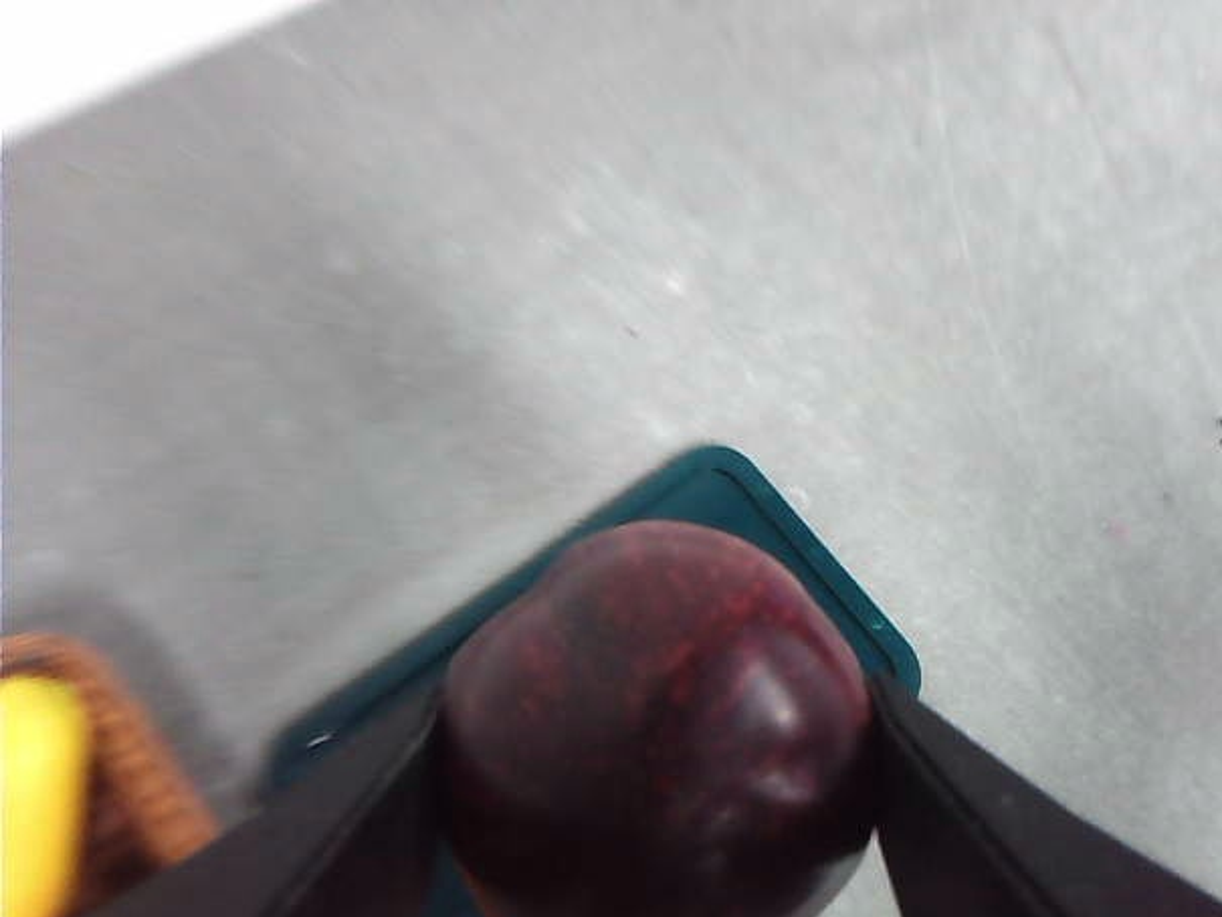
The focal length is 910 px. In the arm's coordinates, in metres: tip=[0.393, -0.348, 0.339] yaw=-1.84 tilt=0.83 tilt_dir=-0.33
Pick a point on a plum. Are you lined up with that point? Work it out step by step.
Plum: at (657, 758)
Going straight down, the gripper lands at: (669, 706)
Gap right in the picture: about -0.003 m
Gap up in the picture: about -0.011 m
Picture right, in the arm's axes = (cos(yaw), sin(yaw)) = (cos(-1.84), sin(-1.84)) = (-0.266, -0.964)
Picture up, in the arm's axes = (-sin(yaw), cos(yaw)) = (0.964, -0.266)
Move = gap right * picture right + gap up * picture up = -0.003 * (-0.266, -0.964) + (-0.011) * (0.964, -0.266) = (-0.010, 0.006) m
New position = tip + move = (0.393, -0.348) + (-0.010, 0.006) = (0.383, -0.342) m
Length of the move = sqrt((-0.010)^2 + 0.006^2) = 0.012 m
Lined up (within 0.02 m)? 0.012 < 0.02, so yes
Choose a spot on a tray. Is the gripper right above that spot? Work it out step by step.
Tray: at (808, 542)
Going straight down, the gripper lands at: (669, 706)
Gap right in the picture: about 0.092 m
Gap up in the picture: about 0.153 m
Picture right, in the arm's axes = (cos(yaw), sin(yaw)) = (cos(-1.84), sin(-1.84)) = (-0.266, -0.964)
Picture up, in the arm's axes = (-sin(yaw), cos(yaw)) = (0.964, -0.266)
Move = gap right * picture right + gap up * picture up = 0.092 * (-0.266, -0.964) + 0.153 * (0.964, -0.266) = (0.123, -0.129) m
New position = tip + move = (0.393, -0.348) + (0.123, -0.129) = (0.516, -0.477) m
Length of the move = sqrt(0.123^2 + (-0.129)^2) = 0.178 m
Lined up (within 0.02 m)? 0.178 >= 0.02, so no
